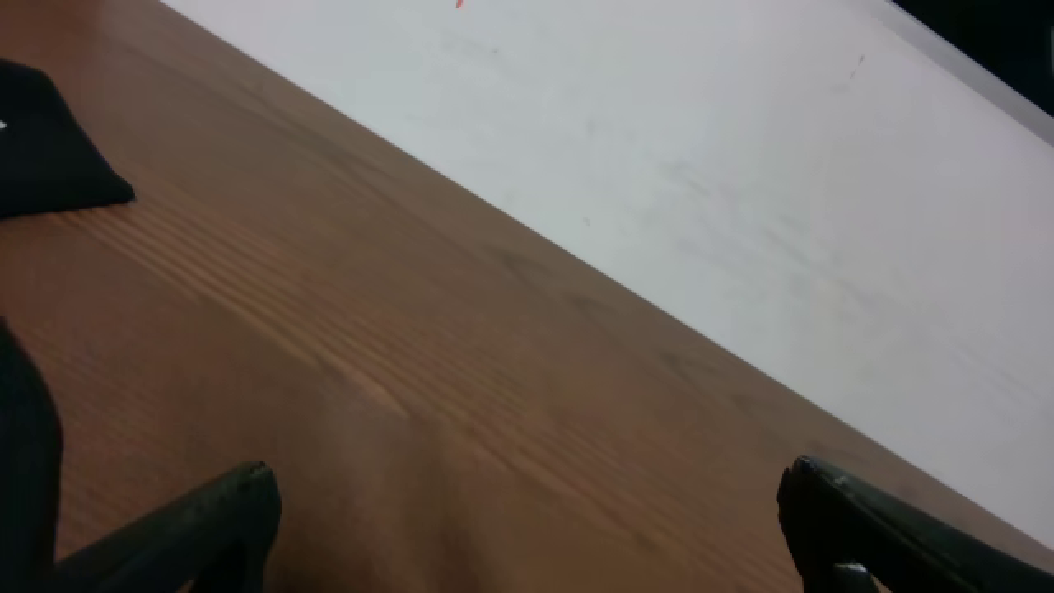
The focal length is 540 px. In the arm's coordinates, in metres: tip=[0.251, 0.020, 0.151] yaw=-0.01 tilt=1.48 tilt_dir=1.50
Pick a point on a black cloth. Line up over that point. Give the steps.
Black cloth: at (56, 173)
Spot straight below the gripper: below the picture
Gap right in the picture ≈ -0.223 m
Gap up in the picture ≈ 0.236 m
Picture right, in the arm's axes = (cos(yaw), sin(yaw)) = (cos(-0.01), sin(-0.01)) = (1.000, -0.010)
Picture up, in the arm's axes = (-sin(yaw), cos(yaw)) = (0.010, 1.000)
Move = gap right × picture right + gap up × picture up = -0.223 × (1.000, -0.010) + 0.236 × (0.010, 1.000) = (-0.221, 0.238) m
Goal = tip + move = (0.251, 0.020) + (-0.221, 0.238) = (0.030, 0.258) m
Length of the move = √((-0.221)² + 0.238²) = 0.325 m
Lined up to begin with (within 0.02 m)? 0.325 ≥ 0.02, so no
